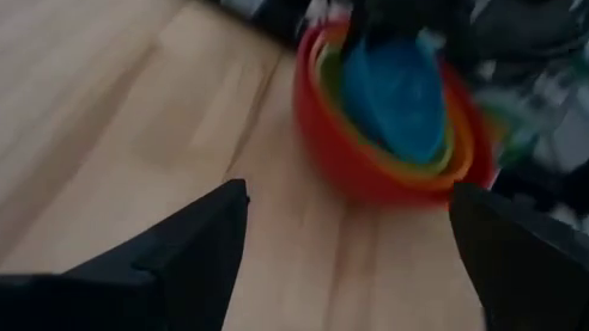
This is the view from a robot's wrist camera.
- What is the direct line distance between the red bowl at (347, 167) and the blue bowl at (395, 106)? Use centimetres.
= 8.3
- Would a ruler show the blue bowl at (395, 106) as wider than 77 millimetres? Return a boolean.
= True
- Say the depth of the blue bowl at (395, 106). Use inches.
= 15.4
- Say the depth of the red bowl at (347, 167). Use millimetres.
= 364
